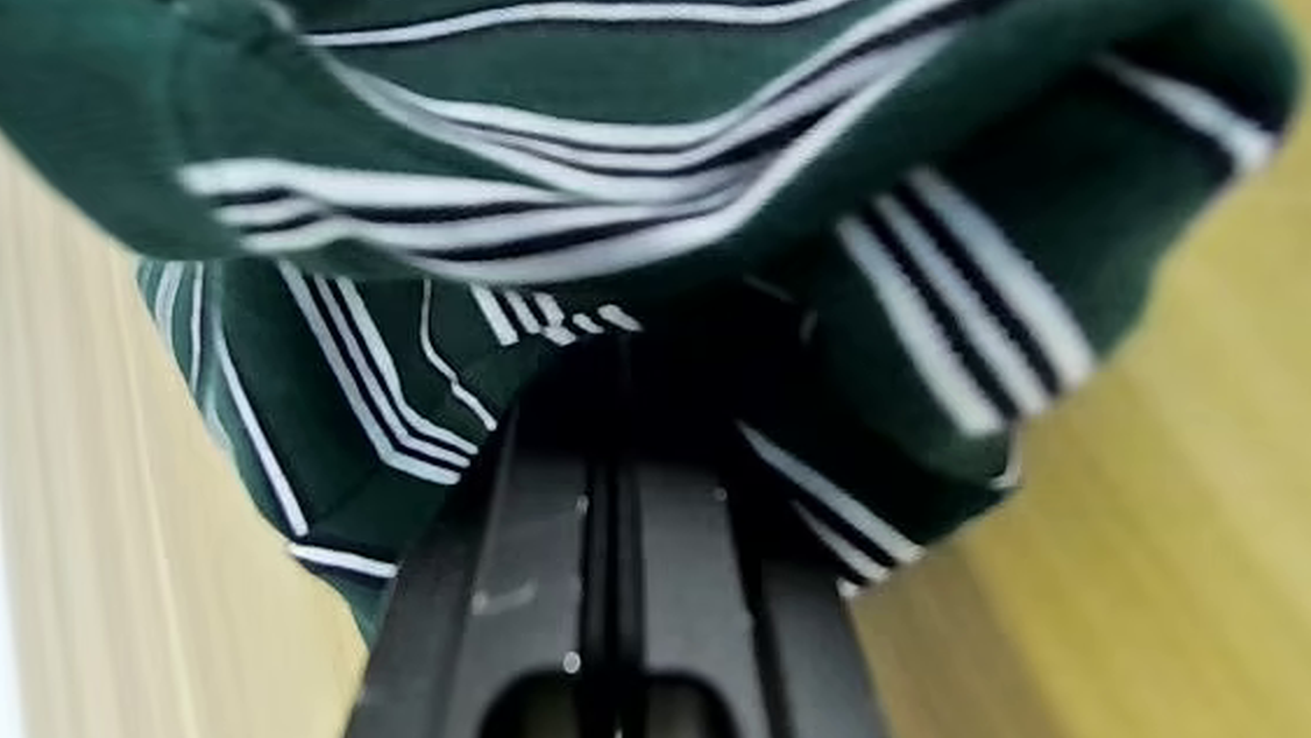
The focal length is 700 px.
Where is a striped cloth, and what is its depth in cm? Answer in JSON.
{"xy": [487, 19], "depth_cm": 8.9}
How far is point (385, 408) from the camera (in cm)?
11.2
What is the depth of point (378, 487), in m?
0.110
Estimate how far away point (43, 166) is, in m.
0.091
